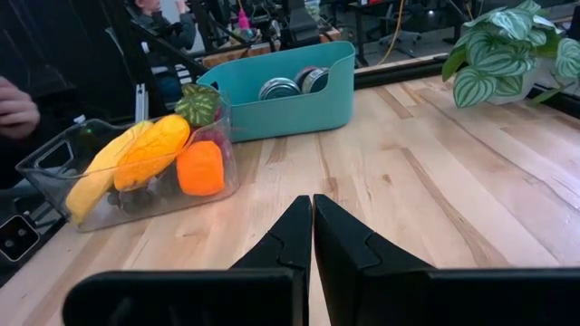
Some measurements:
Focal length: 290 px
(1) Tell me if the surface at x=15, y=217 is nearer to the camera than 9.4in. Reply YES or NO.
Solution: NO
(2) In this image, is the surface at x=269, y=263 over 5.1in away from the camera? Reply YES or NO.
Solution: NO
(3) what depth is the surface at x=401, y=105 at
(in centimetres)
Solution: 55.5
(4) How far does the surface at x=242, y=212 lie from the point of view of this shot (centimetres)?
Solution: 36.1
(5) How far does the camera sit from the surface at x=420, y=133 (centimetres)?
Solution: 44.7
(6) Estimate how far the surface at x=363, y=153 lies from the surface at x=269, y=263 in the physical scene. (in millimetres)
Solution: 386
